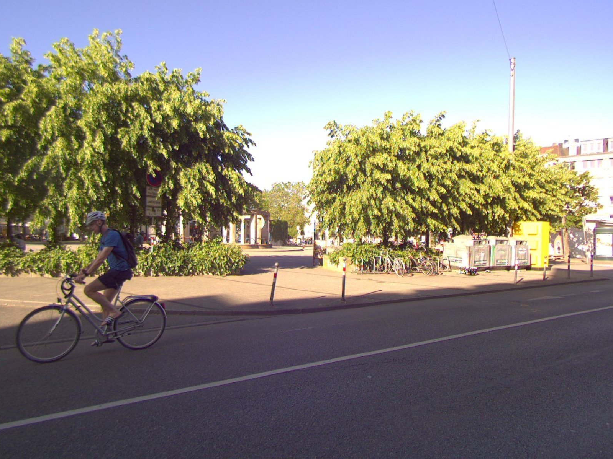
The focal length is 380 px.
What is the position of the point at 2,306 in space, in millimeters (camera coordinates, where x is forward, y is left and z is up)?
(7736, 6440, -1570)

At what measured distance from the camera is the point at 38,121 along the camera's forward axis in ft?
36.2

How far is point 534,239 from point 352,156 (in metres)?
11.4

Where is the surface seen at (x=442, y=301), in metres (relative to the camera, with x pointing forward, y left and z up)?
(9.45, -3.36, -1.73)

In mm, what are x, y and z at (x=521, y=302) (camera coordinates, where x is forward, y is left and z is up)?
(9393, -5231, -1719)

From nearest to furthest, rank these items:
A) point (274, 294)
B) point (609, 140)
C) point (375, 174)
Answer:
point (274, 294), point (375, 174), point (609, 140)

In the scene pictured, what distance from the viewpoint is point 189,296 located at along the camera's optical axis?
9.07m

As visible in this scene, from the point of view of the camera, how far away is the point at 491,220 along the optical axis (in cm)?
2047

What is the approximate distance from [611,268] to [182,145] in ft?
74.5

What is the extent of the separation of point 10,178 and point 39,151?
3.87 feet

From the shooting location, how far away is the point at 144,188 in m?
13.1

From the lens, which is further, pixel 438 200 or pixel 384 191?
pixel 438 200

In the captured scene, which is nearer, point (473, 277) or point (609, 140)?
point (473, 277)

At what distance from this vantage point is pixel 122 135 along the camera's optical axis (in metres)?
11.6

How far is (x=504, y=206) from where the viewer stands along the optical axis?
64.6 ft

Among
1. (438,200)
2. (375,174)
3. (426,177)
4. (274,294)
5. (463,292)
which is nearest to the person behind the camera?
(274,294)

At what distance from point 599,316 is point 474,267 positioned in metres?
10.5

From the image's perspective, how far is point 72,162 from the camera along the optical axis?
12.2 m

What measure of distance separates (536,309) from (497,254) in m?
10.7

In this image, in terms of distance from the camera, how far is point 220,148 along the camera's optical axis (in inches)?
549

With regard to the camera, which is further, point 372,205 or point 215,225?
point 372,205

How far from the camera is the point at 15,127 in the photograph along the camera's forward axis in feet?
40.9

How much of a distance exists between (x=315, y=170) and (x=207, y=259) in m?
6.04
